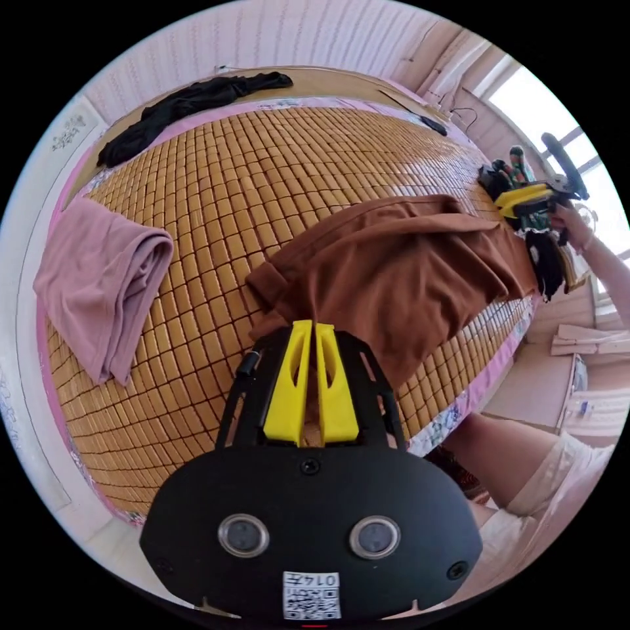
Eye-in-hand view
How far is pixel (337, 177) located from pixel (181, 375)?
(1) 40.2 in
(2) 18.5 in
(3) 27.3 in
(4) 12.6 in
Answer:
(2)
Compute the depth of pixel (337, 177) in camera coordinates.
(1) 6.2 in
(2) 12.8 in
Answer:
(2)
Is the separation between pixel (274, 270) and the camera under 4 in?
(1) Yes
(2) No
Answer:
(2)
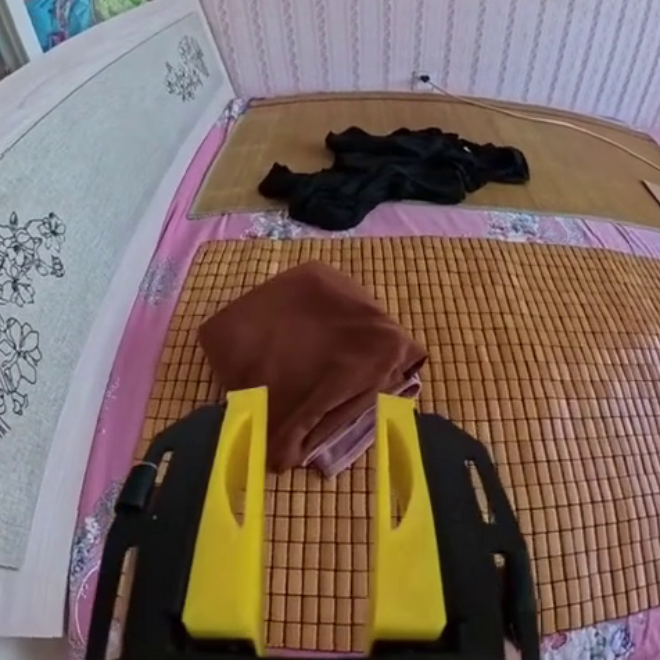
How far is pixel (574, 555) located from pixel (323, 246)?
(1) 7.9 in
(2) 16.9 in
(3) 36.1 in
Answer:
(3)
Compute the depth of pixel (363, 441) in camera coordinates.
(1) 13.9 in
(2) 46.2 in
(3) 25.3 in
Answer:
(3)
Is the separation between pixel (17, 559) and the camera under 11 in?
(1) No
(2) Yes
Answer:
(1)
